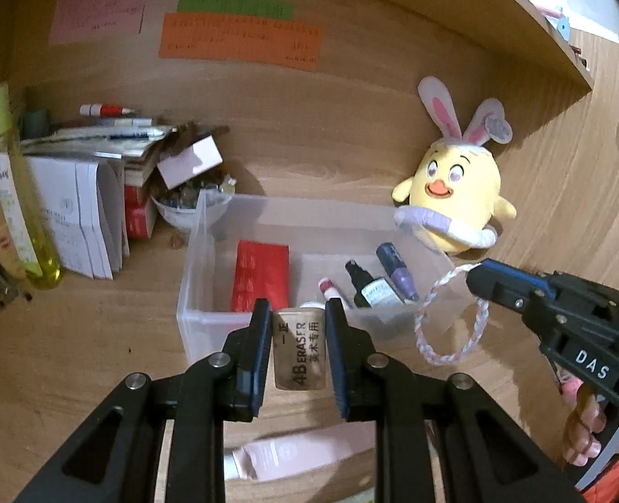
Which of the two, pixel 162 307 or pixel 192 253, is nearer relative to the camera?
pixel 192 253

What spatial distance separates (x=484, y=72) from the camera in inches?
14.15

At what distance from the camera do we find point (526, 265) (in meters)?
0.35

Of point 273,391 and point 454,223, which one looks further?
point 454,223

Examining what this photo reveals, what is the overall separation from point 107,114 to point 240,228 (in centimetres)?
23.6

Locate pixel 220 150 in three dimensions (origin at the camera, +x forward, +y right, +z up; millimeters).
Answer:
(358, -123, 140)

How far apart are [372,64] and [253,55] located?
17.0 cm

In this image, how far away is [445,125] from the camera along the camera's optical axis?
0.39 meters

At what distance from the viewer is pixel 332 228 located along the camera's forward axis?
34.0 cm

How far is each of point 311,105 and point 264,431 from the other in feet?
1.26

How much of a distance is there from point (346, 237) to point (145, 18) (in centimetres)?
39.2

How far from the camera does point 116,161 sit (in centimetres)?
19.7

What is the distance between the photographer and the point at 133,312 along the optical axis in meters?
0.23

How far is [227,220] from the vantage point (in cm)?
30.1

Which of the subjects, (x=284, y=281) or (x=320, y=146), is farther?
(x=320, y=146)

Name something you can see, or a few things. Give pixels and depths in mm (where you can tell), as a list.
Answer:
- pink tube (295,457): 156 mm
- clear plastic box (191,270)
- tall yellow bottle (22,216)
- red packet (260,277): 274 mm

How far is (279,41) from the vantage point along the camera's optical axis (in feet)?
0.93

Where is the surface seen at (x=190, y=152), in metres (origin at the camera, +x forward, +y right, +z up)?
(0.281, -0.134, 0.111)
